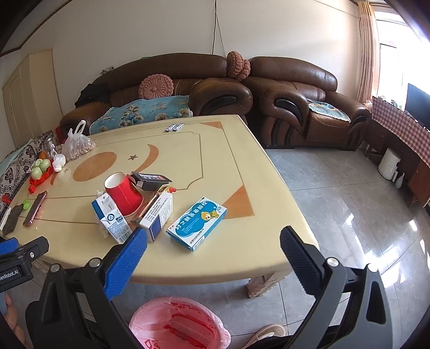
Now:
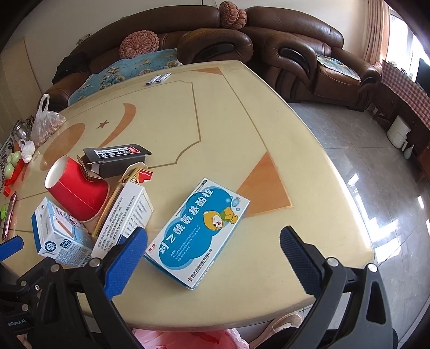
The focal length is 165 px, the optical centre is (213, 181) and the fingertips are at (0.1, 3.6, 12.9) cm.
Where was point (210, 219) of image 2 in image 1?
[204, 215]
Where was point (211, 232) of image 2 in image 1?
[204, 221]
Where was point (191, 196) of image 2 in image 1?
[195, 204]
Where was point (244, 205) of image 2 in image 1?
[223, 210]
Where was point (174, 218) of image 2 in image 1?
[185, 213]
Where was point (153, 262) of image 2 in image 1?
[171, 234]
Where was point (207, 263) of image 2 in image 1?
[200, 235]
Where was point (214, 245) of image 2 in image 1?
[205, 227]
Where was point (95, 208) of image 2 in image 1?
[133, 208]
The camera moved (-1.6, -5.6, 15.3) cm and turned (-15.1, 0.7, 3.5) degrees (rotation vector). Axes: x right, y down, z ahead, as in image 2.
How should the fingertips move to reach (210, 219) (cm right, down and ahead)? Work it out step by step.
Match in image 1: (204, 215)
Lens distortion: small
Corrected for the turn = (204, 215) rotated by (15.1, -0.7, -3.5) degrees = (203, 172)
Parallax in y = 172 − 219 = -47 px
Pixels from centre = 172 − 181 = -9 px
Depth = (focal length × move down − pixels from centre × move ahead) / parallax = (165 × (-5.6) − (-9) × 15.3) / (-47) = (-924 − (-137.7)) / (-47) = -786.3 / (-47) = 16.7 cm
Right of the camera = (x − centre x) × depth / focal length = (210 − 213) × 16.7 / 165 = -0.3 cm
Down from the camera = (y − centre y) × depth / focal length = (219 − 181) × 16.7 / 165 = 3.8 cm
From the fingertips = (right, down, depth) − fingertips = (-0.3, 3.8, 16.7) − (0.1, 3.6, 12.9) = (-0.4, 0.2, 3.8) cm
Between the fingers? no
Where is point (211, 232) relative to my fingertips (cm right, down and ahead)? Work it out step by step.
Match in image 1: (204, 221)
Lens distortion: small
Corrected for the turn = (204, 221) rotated by (15.1, -0.7, -3.5) degrees = (203, 177)
Parallax in y = 177 − 232 = -55 px
Pixels from centre = 177 − 181 = -4 px
Depth = (focal length × move down − pixels from centre × move ahead) / parallax = (165 × (-5.6) − (-4) × 15.3) / (-55) = (-924 − (-61.2)) / (-55) = -862.8 / (-55) = 15.7 cm
Right of the camera ≈ -0.1 cm
Down from the camera ≈ 5.1 cm
From the fingertips = (right, down, depth) − fingertips = (-0.1, 5.1, 15.7) − (0.1, 3.6, 12.9) = (-0.2, 1.5, 2.8) cm
Between the fingers? no
